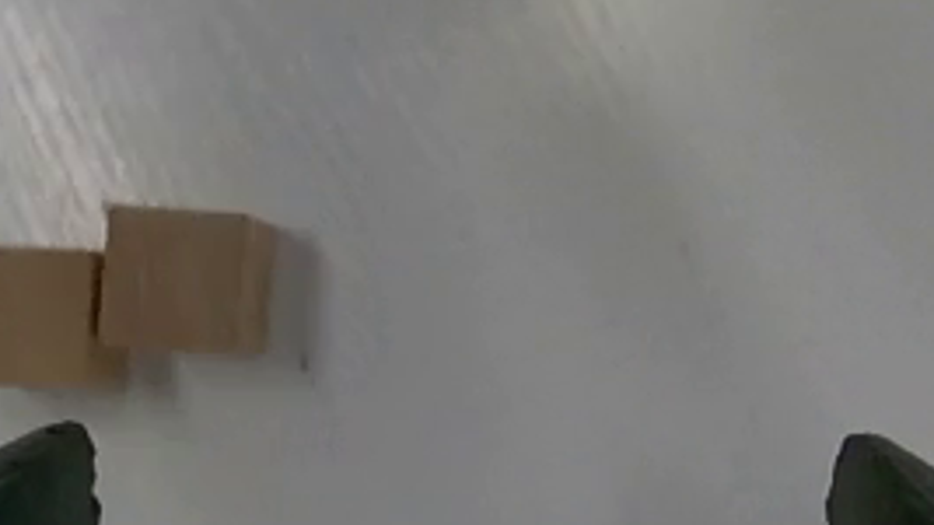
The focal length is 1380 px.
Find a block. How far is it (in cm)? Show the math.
Position in the image: (26, 299)
Edge pixels: (38, 250), (38, 386)
Size in the image = 386 - 250 = 136 px
True size: about 2.9 cm
Distance from the camera = focal length * true size / size in the image = 1380 * 2.9 / 136 = 29.4 cm
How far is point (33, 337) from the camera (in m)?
0.287
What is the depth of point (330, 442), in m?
0.314
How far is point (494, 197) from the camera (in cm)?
31.4
